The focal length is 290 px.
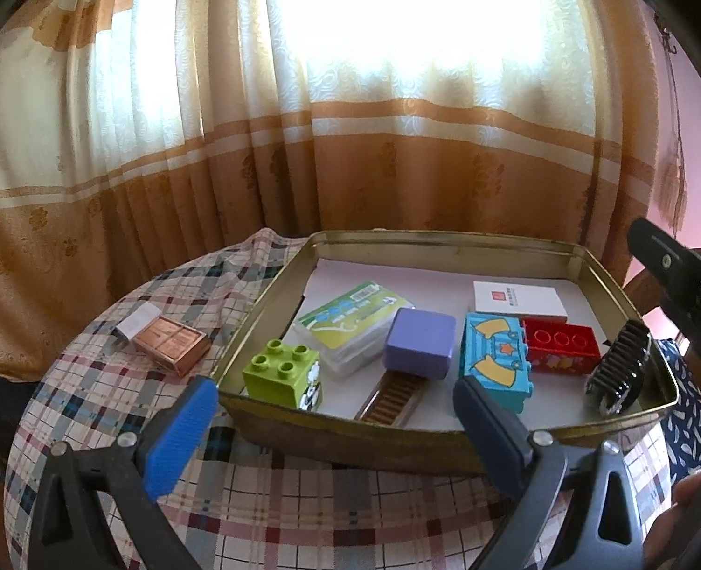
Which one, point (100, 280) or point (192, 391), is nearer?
point (192, 391)

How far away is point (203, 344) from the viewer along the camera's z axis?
0.21 m

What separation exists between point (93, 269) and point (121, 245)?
0.575 ft

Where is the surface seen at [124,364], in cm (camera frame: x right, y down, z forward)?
(-21.0, 7.2, 19.7)

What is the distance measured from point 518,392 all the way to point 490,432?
7.0 centimetres

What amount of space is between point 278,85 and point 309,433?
58.5cm

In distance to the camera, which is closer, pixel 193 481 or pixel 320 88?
pixel 193 481

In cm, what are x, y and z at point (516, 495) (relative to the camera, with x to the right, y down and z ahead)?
(4.5, 5.4, 5.0)

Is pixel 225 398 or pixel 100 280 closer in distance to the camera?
pixel 225 398

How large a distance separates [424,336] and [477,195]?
0.38 m

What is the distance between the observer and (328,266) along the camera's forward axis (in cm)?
29.3

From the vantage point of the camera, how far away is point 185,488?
117 mm

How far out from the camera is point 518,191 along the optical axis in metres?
0.42

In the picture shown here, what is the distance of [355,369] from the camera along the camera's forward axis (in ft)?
0.60

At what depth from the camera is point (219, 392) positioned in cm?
12.4

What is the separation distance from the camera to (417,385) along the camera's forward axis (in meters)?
0.15

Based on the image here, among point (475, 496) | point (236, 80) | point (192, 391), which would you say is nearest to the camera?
point (192, 391)

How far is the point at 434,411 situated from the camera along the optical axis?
0.15 metres

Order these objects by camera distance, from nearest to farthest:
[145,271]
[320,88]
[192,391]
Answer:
[192,391] → [320,88] → [145,271]

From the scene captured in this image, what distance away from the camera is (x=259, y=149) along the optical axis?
21.58 inches

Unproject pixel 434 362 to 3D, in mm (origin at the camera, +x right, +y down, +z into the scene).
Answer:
(47, 43, 150)

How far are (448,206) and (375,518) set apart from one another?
0.49 metres

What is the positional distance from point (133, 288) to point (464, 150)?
1.32 m
